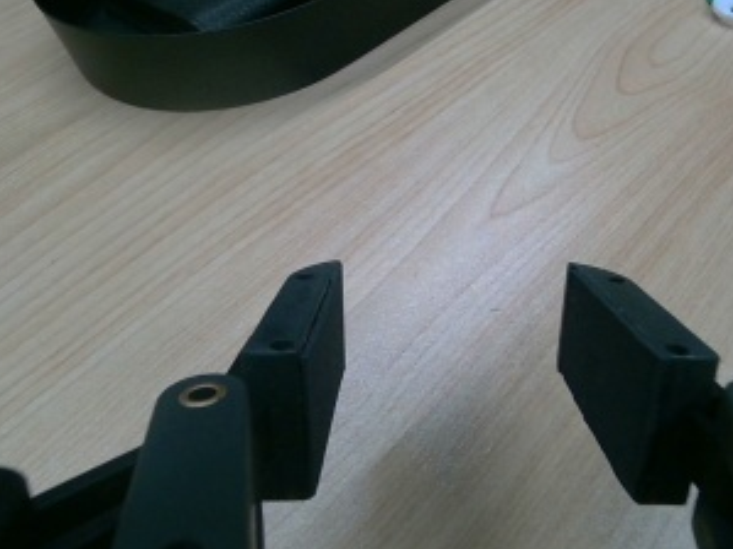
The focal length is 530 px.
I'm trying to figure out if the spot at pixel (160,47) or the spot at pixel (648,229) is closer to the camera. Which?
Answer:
The spot at pixel (648,229)
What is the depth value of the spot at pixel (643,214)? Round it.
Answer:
15 centimetres
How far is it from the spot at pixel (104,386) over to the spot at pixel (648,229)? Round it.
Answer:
16 centimetres
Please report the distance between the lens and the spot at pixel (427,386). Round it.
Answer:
13 centimetres
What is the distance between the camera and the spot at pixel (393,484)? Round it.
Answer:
12 centimetres
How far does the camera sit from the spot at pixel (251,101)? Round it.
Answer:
21 centimetres
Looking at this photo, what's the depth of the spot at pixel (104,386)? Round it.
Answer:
14 centimetres
